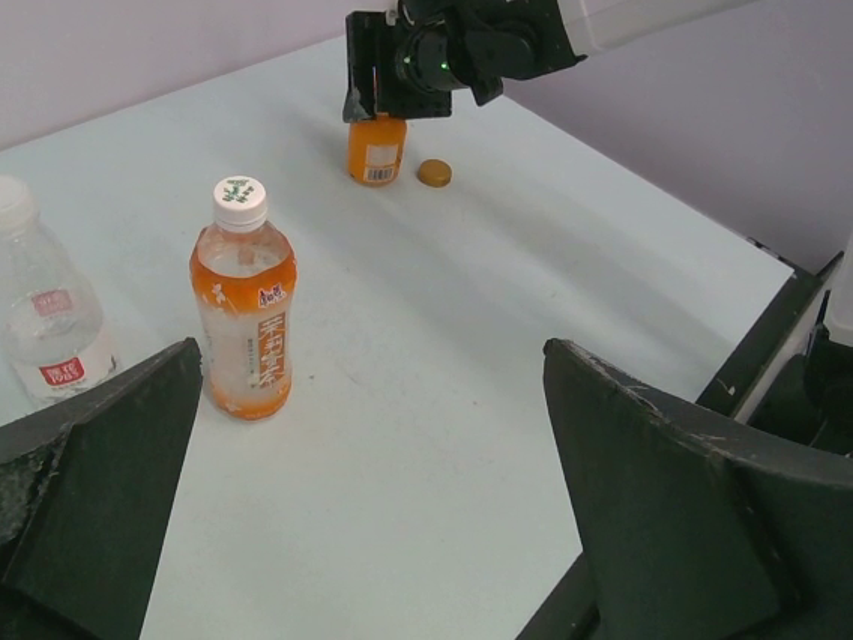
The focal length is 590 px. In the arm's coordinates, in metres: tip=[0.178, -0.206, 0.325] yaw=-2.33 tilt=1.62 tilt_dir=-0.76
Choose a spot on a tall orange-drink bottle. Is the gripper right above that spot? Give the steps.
Tall orange-drink bottle: at (244, 260)
Where the gripper would land: (323, 634)
Gap right in the image ≈ -0.062 m
Gap up in the image ≈ 0.157 m
Image right, in the arm's axes = (cos(yaw), sin(yaw)) = (cos(-2.33), sin(-2.33)) = (-0.688, -0.725)
Image up, in the arm's axes = (-sin(yaw), cos(yaw)) = (0.725, -0.688)
Move = gap right * image right + gap up * image up = -0.062 * (-0.688, -0.725) + 0.157 * (0.725, -0.688) = (0.156, -0.063) m
New position = tip + move = (0.178, -0.206) + (0.156, -0.063) = (0.334, -0.269) m
Distance to move = sqrt(0.156^2 + (-0.063)^2) = 0.168 m
Lined up (within 0.02 m)? 0.168 >= 0.02, so no
